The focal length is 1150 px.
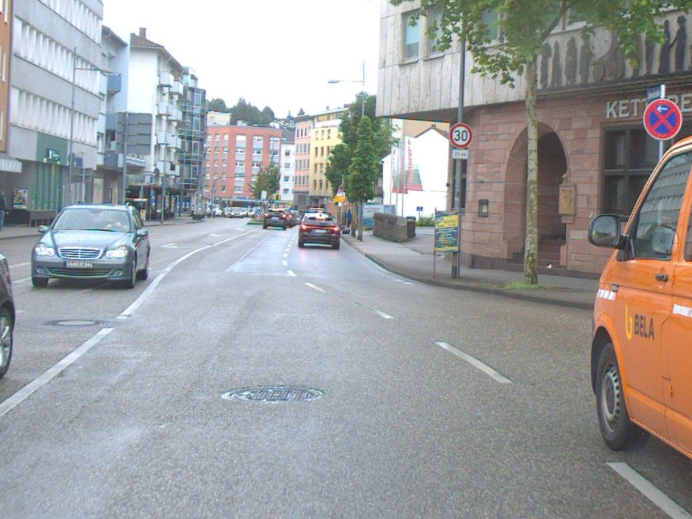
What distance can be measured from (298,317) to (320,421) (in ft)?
23.6

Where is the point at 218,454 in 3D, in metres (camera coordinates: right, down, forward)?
(-0.77, 1.13, 7.21)

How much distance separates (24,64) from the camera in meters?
60.5

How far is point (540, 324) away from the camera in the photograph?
1476 cm

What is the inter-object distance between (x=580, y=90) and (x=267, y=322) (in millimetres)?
15645

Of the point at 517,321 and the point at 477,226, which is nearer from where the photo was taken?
the point at 517,321

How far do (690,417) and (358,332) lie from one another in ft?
26.2

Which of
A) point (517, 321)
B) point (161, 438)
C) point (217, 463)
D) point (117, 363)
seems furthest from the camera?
point (517, 321)

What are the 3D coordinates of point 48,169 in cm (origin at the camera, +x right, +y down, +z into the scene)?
(-1718, -499, 6801)

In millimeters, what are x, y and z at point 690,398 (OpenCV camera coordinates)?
(1761, 679, 5812)

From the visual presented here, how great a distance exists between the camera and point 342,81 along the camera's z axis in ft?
219

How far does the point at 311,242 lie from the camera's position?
170 feet

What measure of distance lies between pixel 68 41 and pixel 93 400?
64933mm

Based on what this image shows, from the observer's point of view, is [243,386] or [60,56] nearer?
[243,386]

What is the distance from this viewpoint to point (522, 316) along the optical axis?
1560cm

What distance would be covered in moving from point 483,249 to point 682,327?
27.2 meters

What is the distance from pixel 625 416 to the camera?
6.98m

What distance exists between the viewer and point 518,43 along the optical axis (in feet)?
84.0

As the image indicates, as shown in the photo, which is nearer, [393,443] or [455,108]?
[393,443]

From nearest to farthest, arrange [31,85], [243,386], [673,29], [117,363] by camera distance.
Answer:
[243,386] < [117,363] < [673,29] < [31,85]

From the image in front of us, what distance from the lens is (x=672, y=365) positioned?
19.8 feet

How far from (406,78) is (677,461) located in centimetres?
3101

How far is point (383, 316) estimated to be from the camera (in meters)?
15.6
